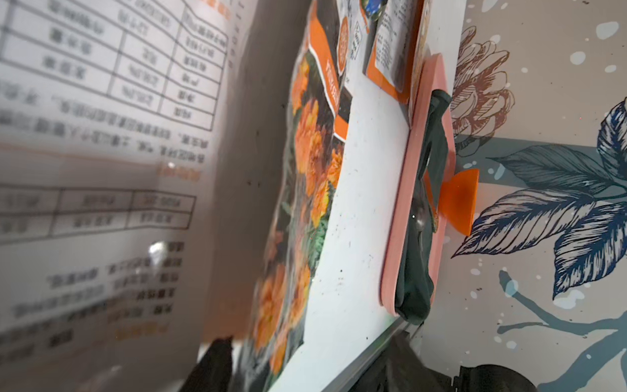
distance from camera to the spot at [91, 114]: 6.6 cm
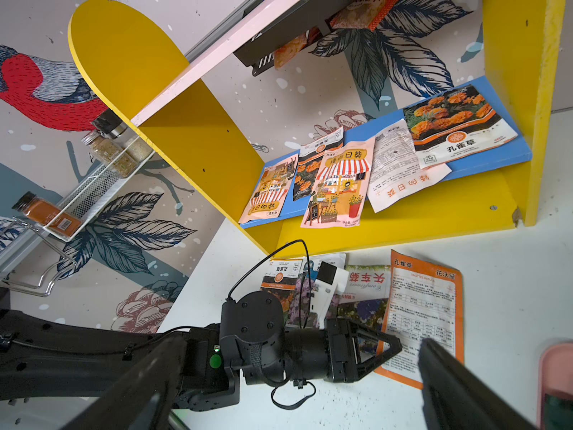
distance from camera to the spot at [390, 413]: 32.4 cm
